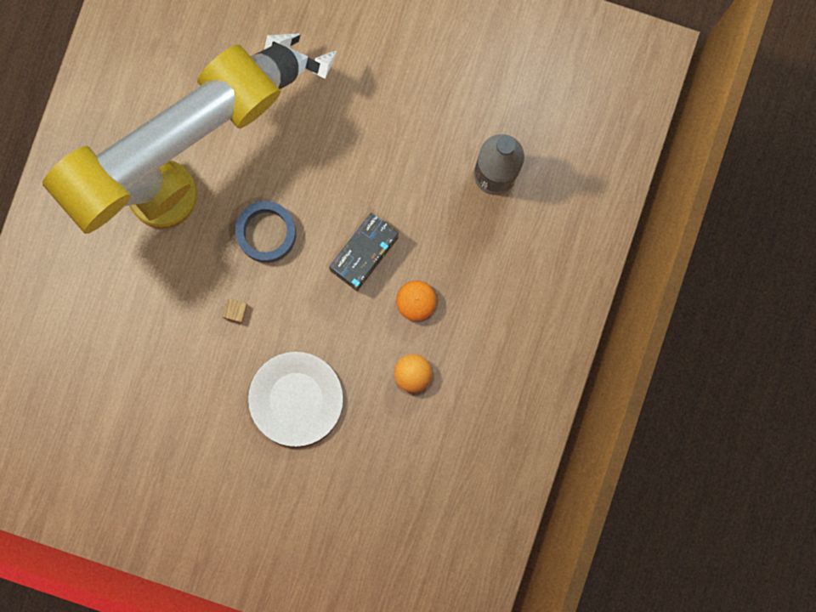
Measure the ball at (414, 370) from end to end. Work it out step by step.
Real size ≈ 6.5 cm
Endpoints: (399, 386), (426, 359)
Size in the image = sqrt((426 - 399)^2 + (386 - 359)^2) = 38 px
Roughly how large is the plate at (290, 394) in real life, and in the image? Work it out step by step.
Real size ≈ 16.4 cm
Endpoints: (262, 366), (328, 432)
Size in the image = sqrt((328 - 262)^2 + (432 - 366)^2) = 93 px
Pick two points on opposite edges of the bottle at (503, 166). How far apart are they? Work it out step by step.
Real size ≈ 7.3 cm
Endpoints: (479, 156), (519, 173)
Size in the image = sqrt((519 - 479)^2 + (173 - 156)^2) = 43 px
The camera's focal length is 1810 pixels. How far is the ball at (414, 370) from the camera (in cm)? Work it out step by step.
Distance = focal length * real size / size in the image = 1810 * 6.5 / 38 = 309.6 cm
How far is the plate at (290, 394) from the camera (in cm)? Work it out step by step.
Distance = focal length * real size / size in the image = 1810 * 16.4 / 93 = 319.2 cm
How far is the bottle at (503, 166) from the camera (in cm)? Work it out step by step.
Distance = focal length * real size / size in the image = 1810 * 7.3 / 43 = 307.3 cm
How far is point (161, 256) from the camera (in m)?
3.197
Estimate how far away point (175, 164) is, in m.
3.177
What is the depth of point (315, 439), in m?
3.151
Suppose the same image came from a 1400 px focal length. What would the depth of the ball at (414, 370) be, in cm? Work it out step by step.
Distance = focal length * real size / size in the image = 1400 * 6.5 / 38 = 239.5 cm
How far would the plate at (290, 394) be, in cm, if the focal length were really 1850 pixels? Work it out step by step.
Distance = focal length * real size / size in the image = 1850 * 16.4 / 93 = 326.2 cm
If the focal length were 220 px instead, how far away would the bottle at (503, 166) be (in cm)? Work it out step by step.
Distance = focal length * real size / size in the image = 220 * 7.3 / 43 = 37.3 cm
